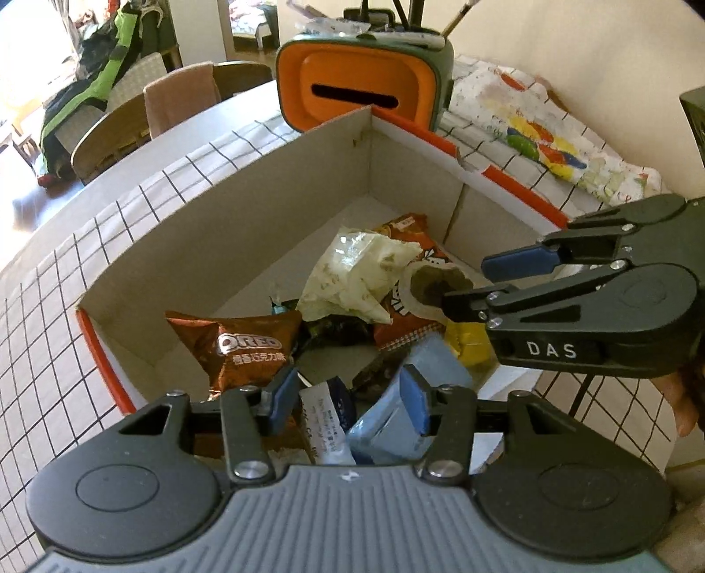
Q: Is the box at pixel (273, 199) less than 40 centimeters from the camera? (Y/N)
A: Y.
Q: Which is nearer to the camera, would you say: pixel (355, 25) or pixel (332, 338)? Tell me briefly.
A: I'd say pixel (332, 338).
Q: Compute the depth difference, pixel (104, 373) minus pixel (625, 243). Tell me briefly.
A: About 2.4 centimeters further away.
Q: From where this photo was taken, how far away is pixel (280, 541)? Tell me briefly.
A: Close to 4.1 centimeters.
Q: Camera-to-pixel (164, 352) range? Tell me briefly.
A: Pixel (164, 352) sits about 23.8 centimeters away.
